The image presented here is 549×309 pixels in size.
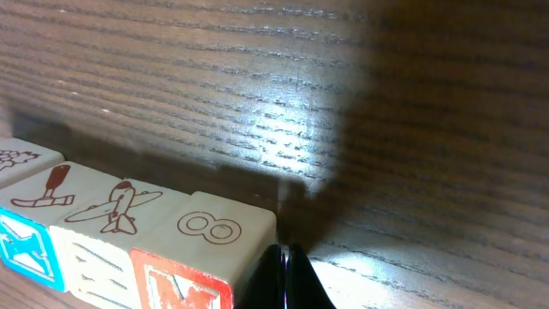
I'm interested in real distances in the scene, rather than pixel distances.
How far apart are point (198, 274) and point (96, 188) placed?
55 mm

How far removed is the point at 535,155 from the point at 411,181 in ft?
0.084

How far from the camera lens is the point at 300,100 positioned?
79 mm

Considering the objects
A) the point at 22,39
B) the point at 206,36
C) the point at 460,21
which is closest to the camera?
the point at 460,21

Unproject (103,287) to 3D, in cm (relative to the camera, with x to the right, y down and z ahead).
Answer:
(-5.1, 4.0, 9.1)

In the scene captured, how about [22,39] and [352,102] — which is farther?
[22,39]

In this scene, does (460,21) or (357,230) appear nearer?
(460,21)

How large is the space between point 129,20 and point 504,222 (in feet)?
0.370

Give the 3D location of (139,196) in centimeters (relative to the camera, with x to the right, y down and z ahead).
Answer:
(-4.5, 1.4, 10.2)

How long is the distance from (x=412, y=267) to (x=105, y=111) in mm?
110

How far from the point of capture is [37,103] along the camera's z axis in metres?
0.116

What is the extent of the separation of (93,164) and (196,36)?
0.070m

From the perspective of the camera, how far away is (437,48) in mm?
63

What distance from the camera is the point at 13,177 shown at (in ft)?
0.353

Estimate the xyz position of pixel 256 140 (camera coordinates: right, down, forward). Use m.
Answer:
(-0.005, -0.004, 0.088)

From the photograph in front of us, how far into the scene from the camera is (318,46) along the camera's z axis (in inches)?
2.83

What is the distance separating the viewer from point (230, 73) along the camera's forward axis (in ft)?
0.271

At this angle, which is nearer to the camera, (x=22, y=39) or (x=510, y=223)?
(x=510, y=223)

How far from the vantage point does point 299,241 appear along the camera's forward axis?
9.7cm

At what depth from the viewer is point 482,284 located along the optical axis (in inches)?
3.16

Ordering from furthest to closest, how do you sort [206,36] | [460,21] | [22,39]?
[22,39] → [206,36] → [460,21]

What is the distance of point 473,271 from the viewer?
0.080 m

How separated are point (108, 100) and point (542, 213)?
0.126 meters
